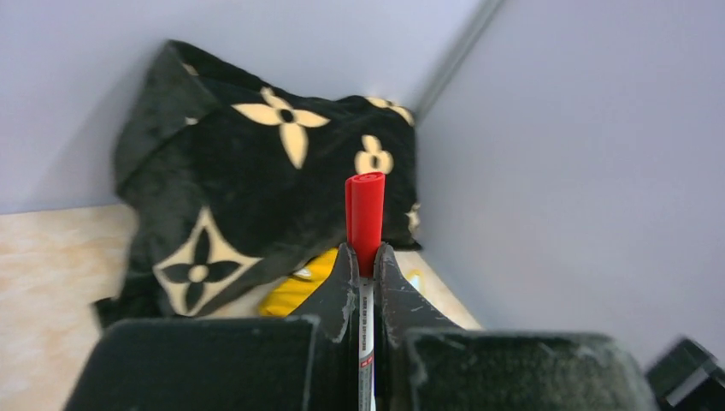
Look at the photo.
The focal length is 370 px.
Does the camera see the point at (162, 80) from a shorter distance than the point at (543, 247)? yes
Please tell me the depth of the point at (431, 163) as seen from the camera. The point at (431, 163) sits about 100 cm away.
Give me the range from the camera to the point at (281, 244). Maybe 55 cm.
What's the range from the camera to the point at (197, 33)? Its depth is about 52 cm.
